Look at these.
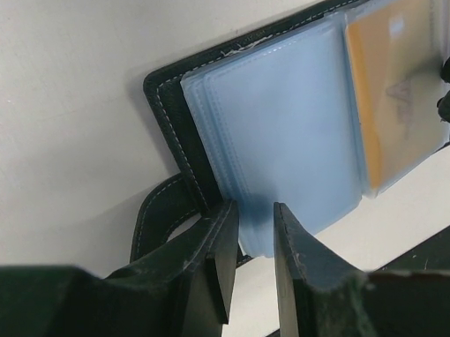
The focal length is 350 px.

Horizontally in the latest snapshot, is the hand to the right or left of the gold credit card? left
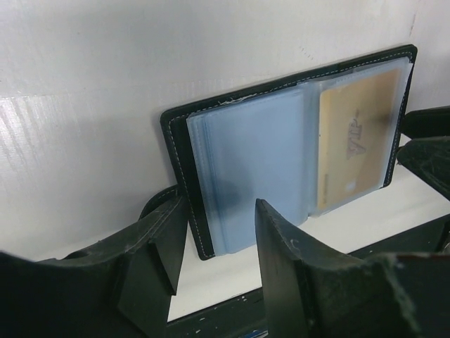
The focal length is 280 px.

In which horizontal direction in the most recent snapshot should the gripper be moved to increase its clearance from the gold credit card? left
